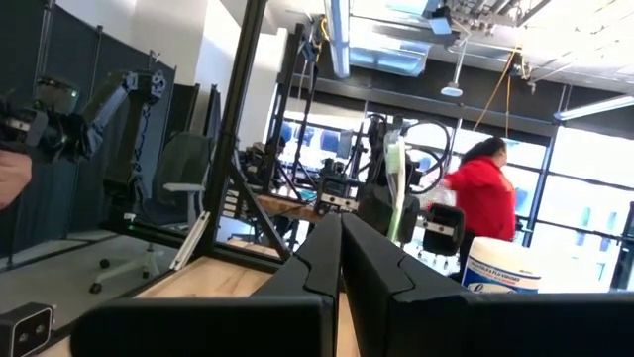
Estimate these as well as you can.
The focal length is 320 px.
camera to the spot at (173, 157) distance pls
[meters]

It's about 2.282 meters away.

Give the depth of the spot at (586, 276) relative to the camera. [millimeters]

Roughly 3951 millimeters from the viewpoint.

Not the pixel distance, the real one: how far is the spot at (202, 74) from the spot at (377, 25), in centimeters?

~204.3 centimeters

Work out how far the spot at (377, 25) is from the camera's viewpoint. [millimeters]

Roughly 3597 millimeters from the viewpoint.

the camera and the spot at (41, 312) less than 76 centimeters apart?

Yes

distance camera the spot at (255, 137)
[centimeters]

About 377.5 centimeters.

